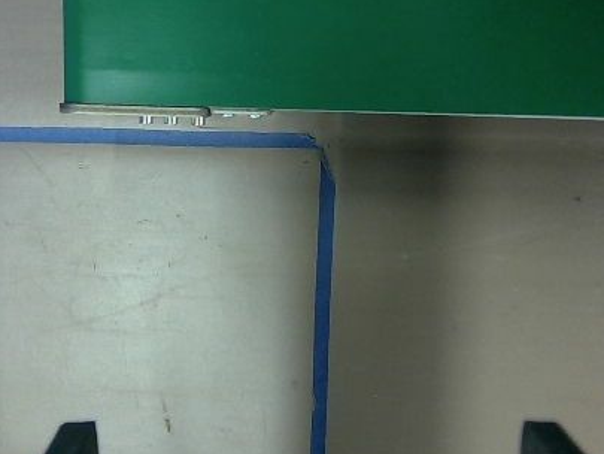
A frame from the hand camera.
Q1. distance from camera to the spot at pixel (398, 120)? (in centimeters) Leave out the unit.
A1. 44.0

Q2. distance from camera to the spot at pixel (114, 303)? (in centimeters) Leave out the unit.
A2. 45.5

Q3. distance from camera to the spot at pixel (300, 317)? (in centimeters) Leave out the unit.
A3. 46.2

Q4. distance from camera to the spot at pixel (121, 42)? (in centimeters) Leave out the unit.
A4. 35.7

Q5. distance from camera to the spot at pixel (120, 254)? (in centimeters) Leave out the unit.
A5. 44.9

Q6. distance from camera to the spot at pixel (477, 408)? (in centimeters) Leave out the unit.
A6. 47.9

